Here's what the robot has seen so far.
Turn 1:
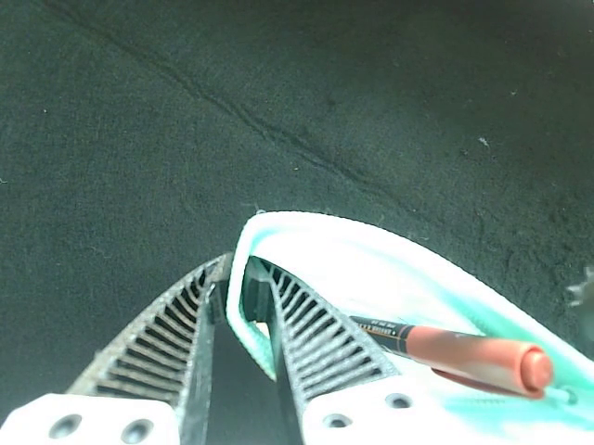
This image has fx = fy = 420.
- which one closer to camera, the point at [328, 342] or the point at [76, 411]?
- the point at [76, 411]
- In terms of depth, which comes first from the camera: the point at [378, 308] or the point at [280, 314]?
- the point at [280, 314]
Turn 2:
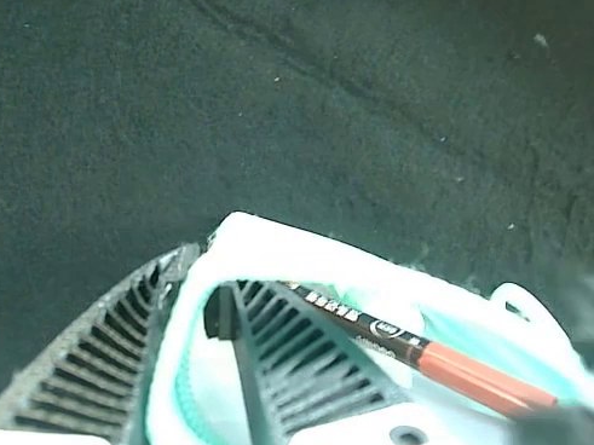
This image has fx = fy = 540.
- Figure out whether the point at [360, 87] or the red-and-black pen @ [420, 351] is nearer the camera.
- the red-and-black pen @ [420, 351]
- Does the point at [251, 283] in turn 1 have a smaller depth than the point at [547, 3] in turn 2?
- yes
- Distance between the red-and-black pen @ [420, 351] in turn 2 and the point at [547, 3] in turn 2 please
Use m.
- 0.158 m
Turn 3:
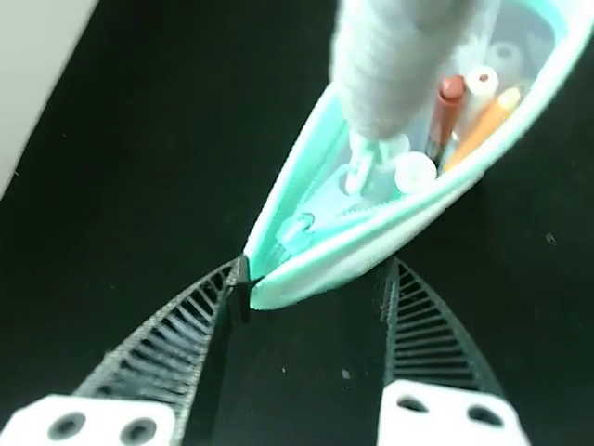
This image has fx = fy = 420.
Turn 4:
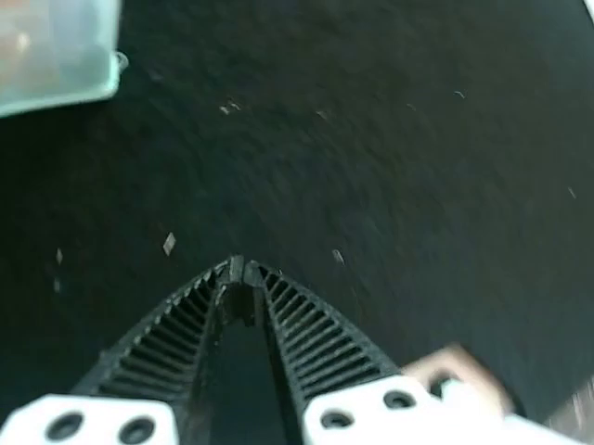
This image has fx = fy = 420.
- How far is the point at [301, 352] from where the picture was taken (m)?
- 0.096 m
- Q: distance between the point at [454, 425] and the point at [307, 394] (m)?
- 0.027 m
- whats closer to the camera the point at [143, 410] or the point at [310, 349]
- the point at [143, 410]
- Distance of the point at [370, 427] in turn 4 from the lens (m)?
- 0.071 m
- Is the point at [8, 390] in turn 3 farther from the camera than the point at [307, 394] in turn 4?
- yes
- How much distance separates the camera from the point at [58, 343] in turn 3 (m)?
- 0.339 m
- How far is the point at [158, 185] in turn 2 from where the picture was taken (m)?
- 0.187 m
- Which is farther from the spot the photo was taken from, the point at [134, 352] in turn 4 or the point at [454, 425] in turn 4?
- the point at [134, 352] in turn 4
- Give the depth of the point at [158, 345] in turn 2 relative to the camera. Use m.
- 0.104 m
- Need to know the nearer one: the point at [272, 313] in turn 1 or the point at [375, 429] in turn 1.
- the point at [375, 429] in turn 1
